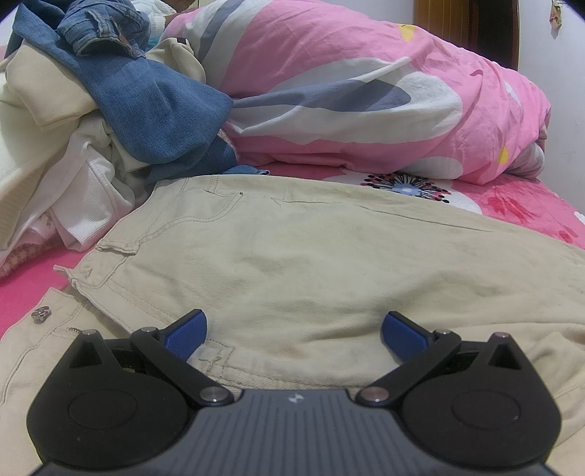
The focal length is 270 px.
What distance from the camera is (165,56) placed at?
0.310 meters

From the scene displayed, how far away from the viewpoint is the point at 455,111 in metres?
0.311

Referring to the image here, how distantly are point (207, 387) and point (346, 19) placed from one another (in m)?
0.443

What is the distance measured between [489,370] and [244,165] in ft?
1.193

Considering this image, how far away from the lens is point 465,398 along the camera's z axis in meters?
0.052

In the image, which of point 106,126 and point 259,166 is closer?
point 106,126

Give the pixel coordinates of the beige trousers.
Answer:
(329, 264)

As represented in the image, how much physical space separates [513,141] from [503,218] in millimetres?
251

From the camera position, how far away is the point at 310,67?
0.301 metres

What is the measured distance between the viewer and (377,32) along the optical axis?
29.9cm

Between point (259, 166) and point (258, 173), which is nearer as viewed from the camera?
point (258, 173)

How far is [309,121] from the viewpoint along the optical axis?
1.038ft

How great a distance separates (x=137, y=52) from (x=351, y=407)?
0.367m

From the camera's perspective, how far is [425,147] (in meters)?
0.340

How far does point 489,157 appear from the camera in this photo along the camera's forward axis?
14.19 inches

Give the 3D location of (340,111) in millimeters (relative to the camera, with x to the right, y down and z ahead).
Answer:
(54, -170, 307)

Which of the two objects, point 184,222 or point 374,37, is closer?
point 184,222

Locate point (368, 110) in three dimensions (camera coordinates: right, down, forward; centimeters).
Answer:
(9.1, -17.3, 30.5)
